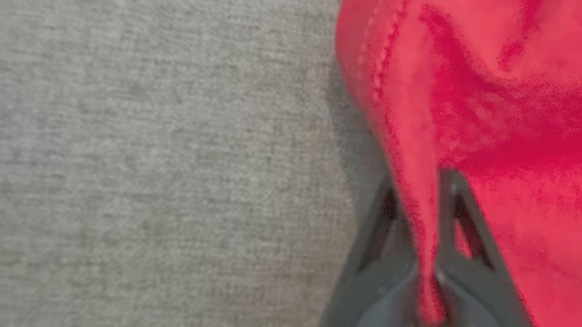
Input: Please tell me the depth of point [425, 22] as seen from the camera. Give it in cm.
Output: approx. 9.8 centimetres
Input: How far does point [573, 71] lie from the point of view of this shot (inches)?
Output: approx. 3.9 inches
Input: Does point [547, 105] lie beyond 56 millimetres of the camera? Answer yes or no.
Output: yes
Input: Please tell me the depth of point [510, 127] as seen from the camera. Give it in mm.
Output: approx. 107 millimetres
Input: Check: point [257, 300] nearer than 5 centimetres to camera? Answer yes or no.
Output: no
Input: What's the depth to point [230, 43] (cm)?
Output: approx. 12.1 centimetres
